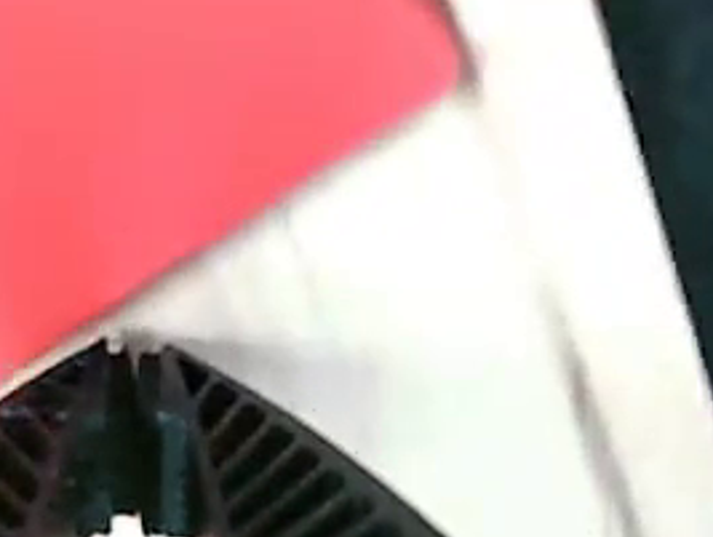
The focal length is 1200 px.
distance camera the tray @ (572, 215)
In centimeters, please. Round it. Close to 11 centimeters.
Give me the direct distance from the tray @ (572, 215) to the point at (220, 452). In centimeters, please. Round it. Looks like 4 centimeters.
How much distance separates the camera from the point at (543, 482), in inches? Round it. 5 inches, roughly.
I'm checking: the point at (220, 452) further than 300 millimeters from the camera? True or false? false
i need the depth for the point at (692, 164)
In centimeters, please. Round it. Its depth is about 11 centimeters.
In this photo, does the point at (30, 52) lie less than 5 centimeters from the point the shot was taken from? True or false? false
